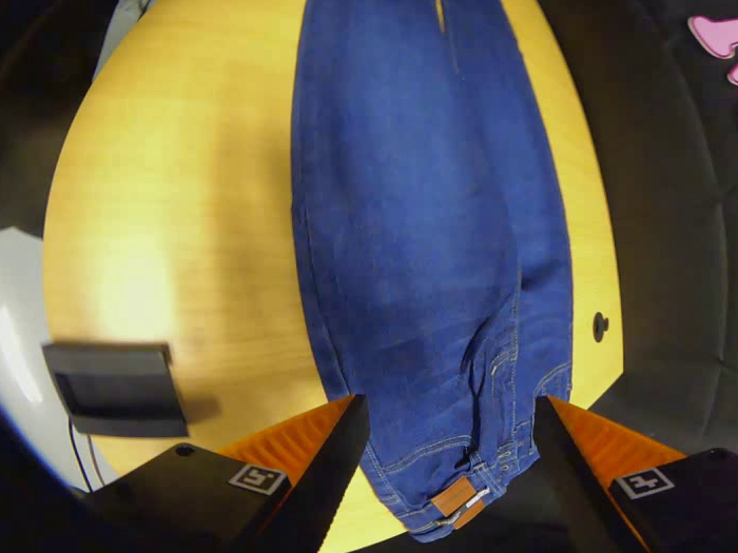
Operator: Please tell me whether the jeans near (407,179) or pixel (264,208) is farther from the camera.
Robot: the jeans near (407,179)
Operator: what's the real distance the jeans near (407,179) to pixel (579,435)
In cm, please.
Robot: 21.3 cm
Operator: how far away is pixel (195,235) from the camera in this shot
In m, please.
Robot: 0.168 m
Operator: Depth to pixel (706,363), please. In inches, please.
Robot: 13.2 in
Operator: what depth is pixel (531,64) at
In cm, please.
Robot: 41.1 cm
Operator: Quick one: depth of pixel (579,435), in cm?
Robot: 9.2 cm
